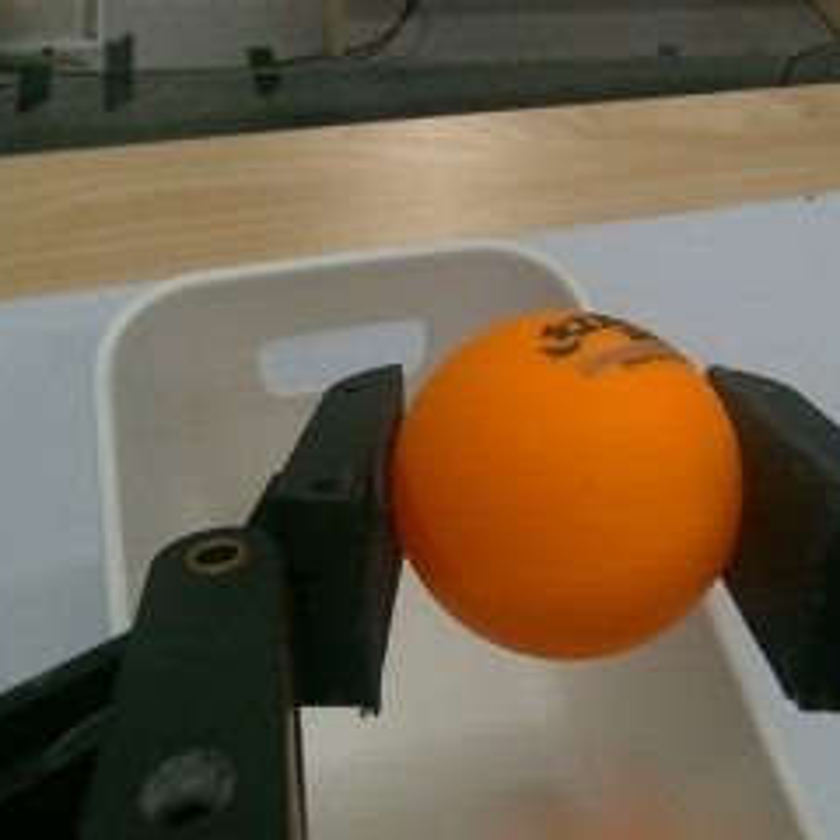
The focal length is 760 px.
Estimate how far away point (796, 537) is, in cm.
7.8
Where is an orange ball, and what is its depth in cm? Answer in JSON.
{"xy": [565, 449], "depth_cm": 7.7}
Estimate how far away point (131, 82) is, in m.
1.390
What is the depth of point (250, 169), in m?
0.339
